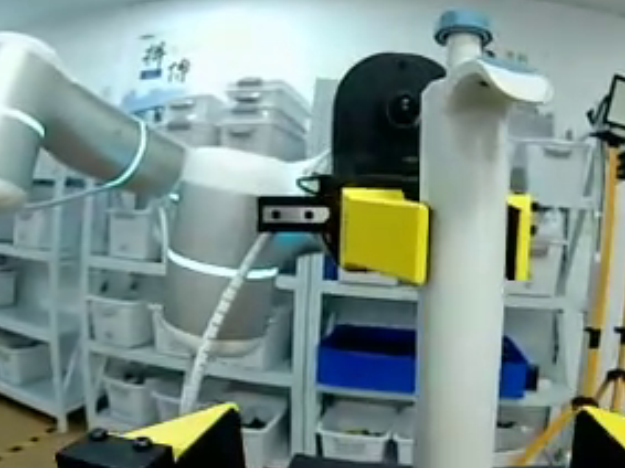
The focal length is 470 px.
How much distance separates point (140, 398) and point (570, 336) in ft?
7.18

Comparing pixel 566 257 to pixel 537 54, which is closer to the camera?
pixel 566 257

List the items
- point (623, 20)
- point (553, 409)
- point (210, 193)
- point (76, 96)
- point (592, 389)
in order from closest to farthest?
point (210, 193), point (76, 96), point (592, 389), point (553, 409), point (623, 20)

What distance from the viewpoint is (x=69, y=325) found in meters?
2.45

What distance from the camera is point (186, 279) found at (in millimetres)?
366

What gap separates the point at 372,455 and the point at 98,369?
5.048 ft

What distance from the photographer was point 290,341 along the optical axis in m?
2.18

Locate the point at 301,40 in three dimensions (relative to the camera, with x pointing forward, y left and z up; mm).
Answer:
(2515, 99, 1098)

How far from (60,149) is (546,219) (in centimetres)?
155.9

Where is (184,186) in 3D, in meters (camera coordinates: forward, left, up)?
(0.373, 0.106, 0.039)

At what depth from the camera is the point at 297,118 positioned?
2160 millimetres

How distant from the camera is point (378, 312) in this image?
7.751 ft

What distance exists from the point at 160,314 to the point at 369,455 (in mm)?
1120

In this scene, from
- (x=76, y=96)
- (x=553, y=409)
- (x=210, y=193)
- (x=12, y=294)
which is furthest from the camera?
(x=12, y=294)

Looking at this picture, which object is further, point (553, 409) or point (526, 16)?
point (526, 16)

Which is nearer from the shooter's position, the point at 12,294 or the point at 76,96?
the point at 76,96

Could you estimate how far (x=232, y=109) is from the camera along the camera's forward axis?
6.625 ft

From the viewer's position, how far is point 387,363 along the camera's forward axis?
1756mm

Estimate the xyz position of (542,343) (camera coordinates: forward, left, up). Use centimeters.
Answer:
(212.6, -115.7, -56.4)

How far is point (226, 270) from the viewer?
36.1 centimetres

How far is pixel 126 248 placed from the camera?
2.17m

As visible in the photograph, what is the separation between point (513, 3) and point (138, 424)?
3.07m

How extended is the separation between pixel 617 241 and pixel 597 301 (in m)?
0.77
